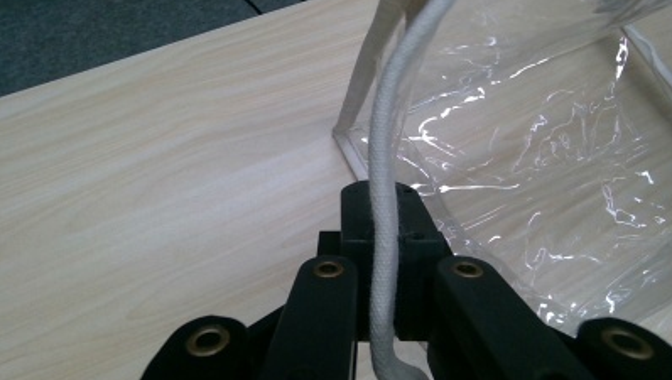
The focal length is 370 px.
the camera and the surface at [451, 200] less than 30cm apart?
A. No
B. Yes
B. Yes
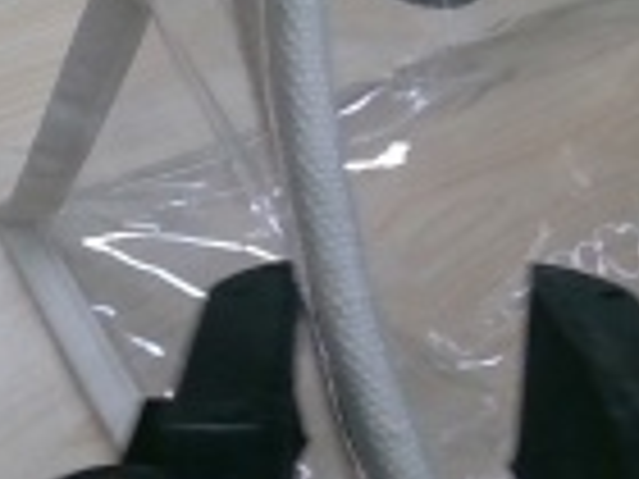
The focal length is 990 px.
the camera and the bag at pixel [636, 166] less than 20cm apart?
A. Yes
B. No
B. No
